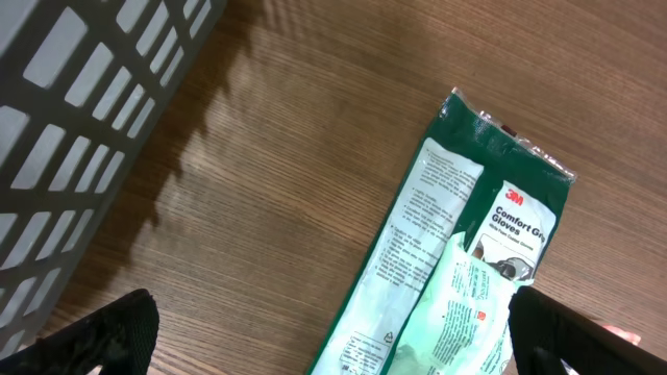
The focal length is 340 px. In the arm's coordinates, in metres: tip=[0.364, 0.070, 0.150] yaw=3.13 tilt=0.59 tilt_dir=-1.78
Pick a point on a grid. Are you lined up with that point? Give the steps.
Grid: at (98, 55)
Where the gripper would land: (304, 259)
Error right in the image ≈ -0.089 m
Error up in the image ≈ 0.091 m
Image right, in the arm's axes = (cos(yaw), sin(yaw)) = (cos(3.13), sin(3.13)) = (-1.000, 0.012)
Image up, in the arm's axes = (-sin(yaw), cos(yaw)) = (-0.012, -1.000)
Move = error right · image right + error up · image up = -0.089 · (-1.000, 0.012) + 0.091 · (-0.012, -1.000) = (0.088, -0.092) m
New position = tip + move = (0.364, 0.070) + (0.088, -0.092) = (0.452, -0.022) m
Distance to move = √(0.088² + (-0.092)²) = 0.127 m
Lined up (within 0.02 m)? 0.127 ≥ 0.02, so no
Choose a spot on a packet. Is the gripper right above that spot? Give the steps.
Packet: at (485, 188)
Where the gripper would land: (304, 259)
Error right in the image ≈ 0.142 m
Error up in the image ≈ 0.057 m
Image right, in the arm's axes = (cos(yaw), sin(yaw)) = (cos(3.13), sin(3.13)) = (-1.000, 0.012)
Image up, in the arm's axes = (-sin(yaw), cos(yaw)) = (-0.012, -1.000)
Move = error right · image right + error up · image up = 0.142 · (-1.000, 0.012) + 0.057 · (-0.012, -1.000) = (-0.143, -0.055) m
New position = tip + move = (0.364, 0.070) + (-0.143, -0.055) = (0.221, 0.015) m
Distance to move = √((-0.143)² + (-0.055)²) = 0.153 m
Lined up (within 0.02 m)? 0.153 ≥ 0.02, so no
